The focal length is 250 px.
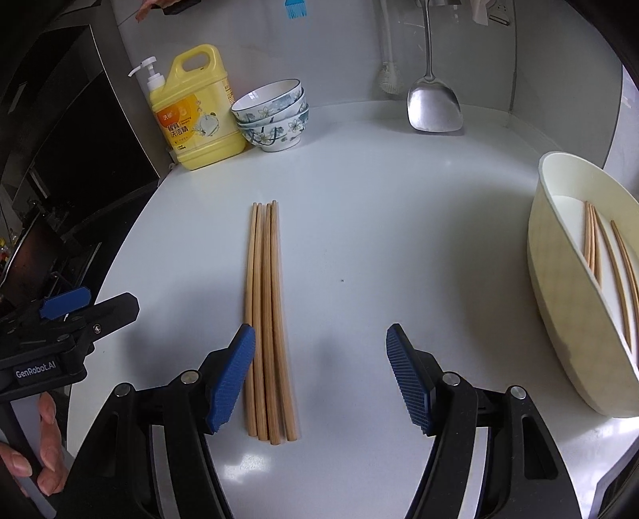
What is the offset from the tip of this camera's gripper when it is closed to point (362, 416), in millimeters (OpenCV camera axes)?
(25, 56, 6)

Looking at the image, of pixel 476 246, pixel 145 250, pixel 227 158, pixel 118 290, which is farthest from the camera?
pixel 227 158

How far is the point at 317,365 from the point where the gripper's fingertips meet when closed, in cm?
4.2

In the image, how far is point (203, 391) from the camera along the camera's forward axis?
7.0 centimetres

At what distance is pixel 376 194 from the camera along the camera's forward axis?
0.841 feet

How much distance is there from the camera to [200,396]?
68 millimetres

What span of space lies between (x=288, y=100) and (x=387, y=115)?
0.664 feet

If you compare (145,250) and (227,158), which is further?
(227,158)

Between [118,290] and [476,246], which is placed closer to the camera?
[476,246]

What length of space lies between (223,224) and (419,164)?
25.9 cm

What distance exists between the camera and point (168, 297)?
22.0 centimetres

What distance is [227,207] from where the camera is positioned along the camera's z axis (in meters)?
0.292

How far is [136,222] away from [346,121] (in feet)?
1.396

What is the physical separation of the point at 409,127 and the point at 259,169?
0.267 meters

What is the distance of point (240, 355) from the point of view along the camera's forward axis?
0.096m

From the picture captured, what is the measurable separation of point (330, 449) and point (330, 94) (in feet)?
1.617

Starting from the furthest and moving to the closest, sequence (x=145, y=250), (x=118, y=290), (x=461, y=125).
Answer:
(x=461, y=125) → (x=145, y=250) → (x=118, y=290)

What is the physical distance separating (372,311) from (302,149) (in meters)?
0.289

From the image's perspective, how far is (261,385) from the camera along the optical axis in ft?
0.508

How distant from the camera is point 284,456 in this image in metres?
0.126

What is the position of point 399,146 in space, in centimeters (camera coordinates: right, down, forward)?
(11.6, -18.5, 31.6)

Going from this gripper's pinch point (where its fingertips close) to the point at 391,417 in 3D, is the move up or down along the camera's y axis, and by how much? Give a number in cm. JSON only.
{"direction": "down", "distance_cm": 5.6}

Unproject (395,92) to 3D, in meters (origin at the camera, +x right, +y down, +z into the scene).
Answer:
(0.132, -0.317, 0.334)

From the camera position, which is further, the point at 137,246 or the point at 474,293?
the point at 137,246

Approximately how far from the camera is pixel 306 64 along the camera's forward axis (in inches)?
12.24

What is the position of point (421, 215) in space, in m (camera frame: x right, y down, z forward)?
(0.101, -0.057, 0.227)

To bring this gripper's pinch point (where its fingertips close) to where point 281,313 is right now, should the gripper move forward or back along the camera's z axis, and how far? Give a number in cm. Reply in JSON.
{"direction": "forward", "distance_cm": 6.1}
